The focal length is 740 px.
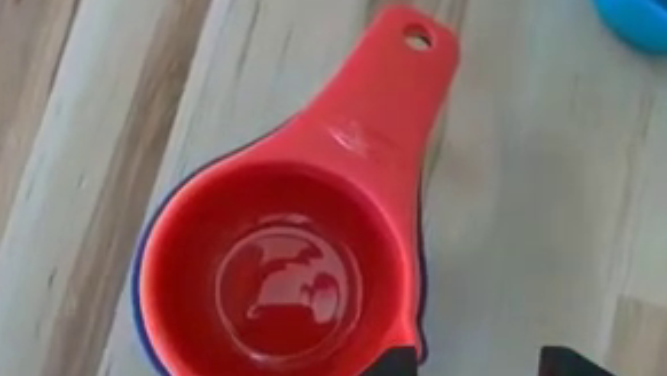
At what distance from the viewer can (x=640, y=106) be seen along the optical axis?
0.987 ft

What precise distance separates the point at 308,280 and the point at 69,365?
0.09 metres

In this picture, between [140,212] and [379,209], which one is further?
[140,212]

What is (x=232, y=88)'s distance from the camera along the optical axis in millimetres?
290

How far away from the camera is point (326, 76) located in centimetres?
29.3

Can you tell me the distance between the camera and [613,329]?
0.28m

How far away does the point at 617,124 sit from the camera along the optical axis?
29.8 centimetres

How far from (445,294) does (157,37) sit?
0.14 metres

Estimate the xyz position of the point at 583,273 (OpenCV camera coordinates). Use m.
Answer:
(0.099, 0.034, 0.284)

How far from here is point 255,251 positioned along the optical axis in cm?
25.0

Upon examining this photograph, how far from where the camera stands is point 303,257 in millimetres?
254

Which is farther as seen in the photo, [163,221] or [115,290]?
[115,290]

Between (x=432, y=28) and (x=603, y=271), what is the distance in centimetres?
11.9

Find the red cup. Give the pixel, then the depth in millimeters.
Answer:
(283, 290), 256 millimeters

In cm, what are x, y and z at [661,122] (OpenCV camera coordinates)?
(13.7, -2.8, 30.0)

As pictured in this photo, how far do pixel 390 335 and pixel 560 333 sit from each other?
0.10 metres

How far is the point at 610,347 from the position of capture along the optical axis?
278 millimetres

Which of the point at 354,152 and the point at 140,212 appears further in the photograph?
the point at 140,212
